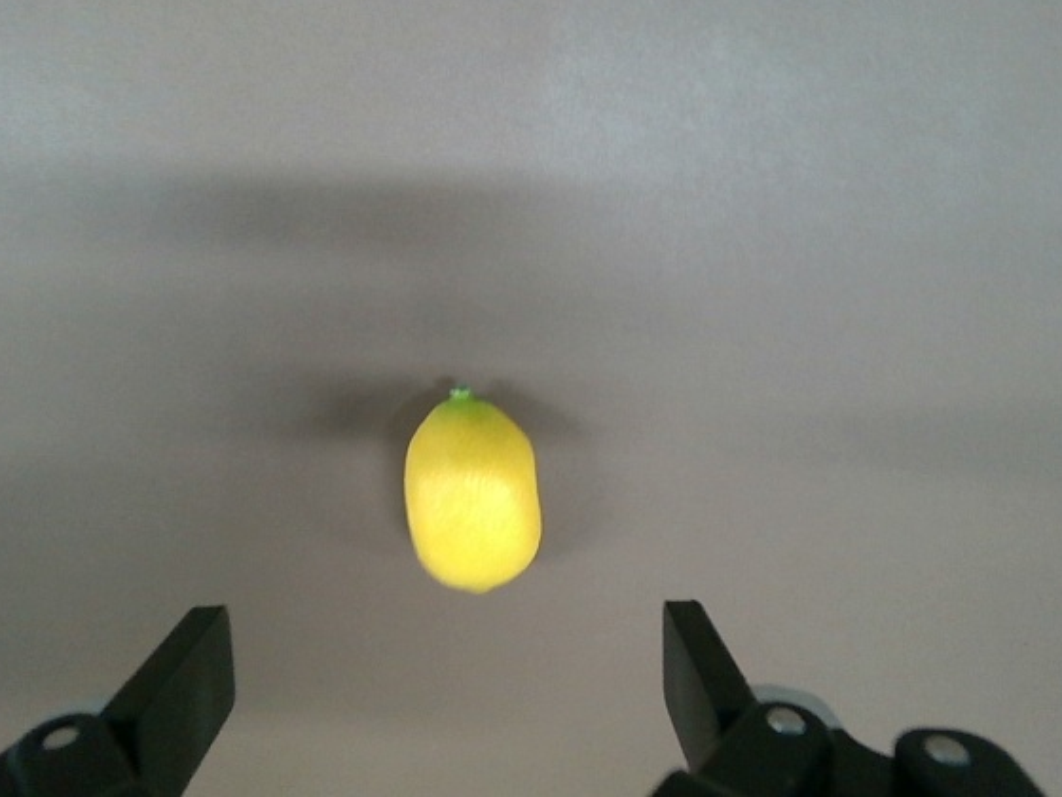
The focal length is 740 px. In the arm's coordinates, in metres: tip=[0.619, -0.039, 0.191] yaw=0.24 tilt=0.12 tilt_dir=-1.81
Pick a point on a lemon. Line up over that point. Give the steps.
Lemon: at (469, 463)
Where the gripper would land: (493, 381)
Gap right in the image ≈ -0.007 m
Gap up in the image ≈ -0.019 m
Image right, in the arm's axes = (cos(yaw), sin(yaw)) = (cos(0.24), sin(0.24)) = (0.971, 0.238)
Image up, in the arm's axes = (-sin(yaw), cos(yaw)) = (-0.238, 0.971)
Move = gap right · image right + gap up · image up = -0.007 · (0.971, 0.238) + (-0.019) · (-0.238, 0.971) = (-0.002, -0.020) m
Target = tip + move = (0.619, -0.039) + (-0.002, -0.020) = (0.617, -0.059) m
Length of the move = √((-0.002)² + (-0.020)²) = 0.02010 m
Lined up to begin with (within 0.02 m)? 0.02010 ≥ 0.02, so no
